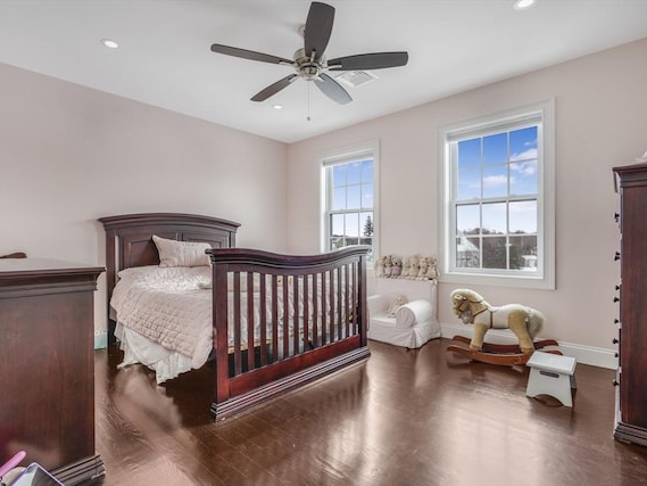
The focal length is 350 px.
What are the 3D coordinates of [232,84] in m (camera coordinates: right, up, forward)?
(-0.95, 1.65, 3.59)

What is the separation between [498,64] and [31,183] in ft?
15.0

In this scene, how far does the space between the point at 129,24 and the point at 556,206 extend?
396 centimetres

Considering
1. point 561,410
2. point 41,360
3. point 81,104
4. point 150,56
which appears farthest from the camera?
point 81,104

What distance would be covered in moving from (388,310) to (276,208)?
8.19 ft

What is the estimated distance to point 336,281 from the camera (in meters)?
3.33

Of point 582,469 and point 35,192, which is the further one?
point 35,192

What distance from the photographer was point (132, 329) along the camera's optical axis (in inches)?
122

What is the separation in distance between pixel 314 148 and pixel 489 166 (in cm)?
259

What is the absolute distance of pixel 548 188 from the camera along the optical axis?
11.1ft

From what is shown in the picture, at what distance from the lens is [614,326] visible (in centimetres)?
309

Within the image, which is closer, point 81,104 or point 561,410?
point 561,410

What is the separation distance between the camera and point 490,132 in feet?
12.5

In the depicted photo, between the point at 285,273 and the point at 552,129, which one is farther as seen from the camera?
the point at 552,129

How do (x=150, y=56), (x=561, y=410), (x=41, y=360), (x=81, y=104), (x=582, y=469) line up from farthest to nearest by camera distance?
1. (x=81, y=104)
2. (x=150, y=56)
3. (x=561, y=410)
4. (x=582, y=469)
5. (x=41, y=360)

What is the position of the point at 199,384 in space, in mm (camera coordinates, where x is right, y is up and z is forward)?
(-987, -1120, 2724)

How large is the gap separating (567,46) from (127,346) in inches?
184

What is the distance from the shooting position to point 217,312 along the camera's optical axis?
218 cm

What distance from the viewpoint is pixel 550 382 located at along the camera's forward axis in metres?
2.46

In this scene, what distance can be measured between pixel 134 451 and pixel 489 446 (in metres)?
1.90

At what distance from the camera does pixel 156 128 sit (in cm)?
415

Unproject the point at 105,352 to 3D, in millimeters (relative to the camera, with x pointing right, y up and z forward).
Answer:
(-2265, -1131, 3521)

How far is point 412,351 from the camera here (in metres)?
3.59
